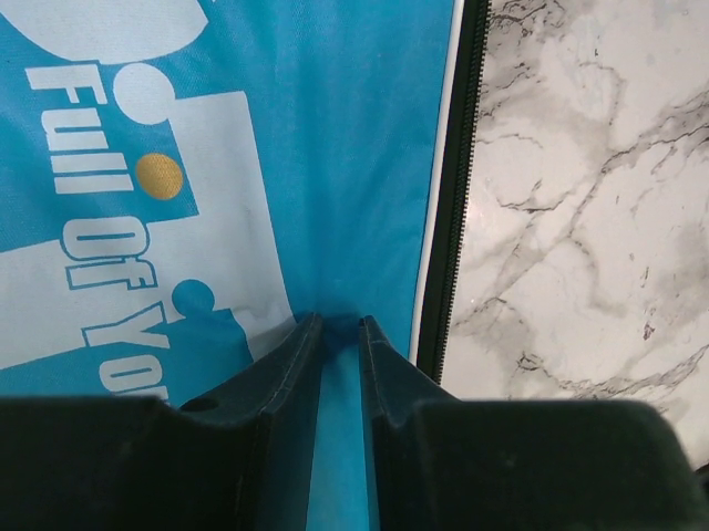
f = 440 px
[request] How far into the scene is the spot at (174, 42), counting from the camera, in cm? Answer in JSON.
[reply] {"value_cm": 11.4}
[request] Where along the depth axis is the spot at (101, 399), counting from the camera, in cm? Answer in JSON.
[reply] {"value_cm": 3.5}
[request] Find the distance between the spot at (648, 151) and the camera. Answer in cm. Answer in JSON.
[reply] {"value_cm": 18.1}
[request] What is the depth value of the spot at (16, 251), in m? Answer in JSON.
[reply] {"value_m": 0.114}
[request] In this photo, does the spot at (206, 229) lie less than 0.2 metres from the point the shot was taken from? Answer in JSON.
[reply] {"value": true}
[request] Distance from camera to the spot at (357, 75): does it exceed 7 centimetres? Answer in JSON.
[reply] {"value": true}
